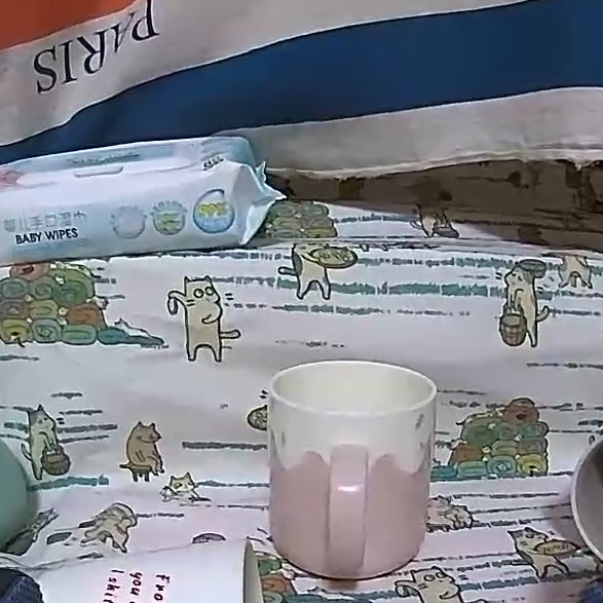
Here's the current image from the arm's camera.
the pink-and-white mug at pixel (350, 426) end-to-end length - 12cm
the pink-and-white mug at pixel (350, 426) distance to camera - 27cm
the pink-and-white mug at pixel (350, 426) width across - 8cm
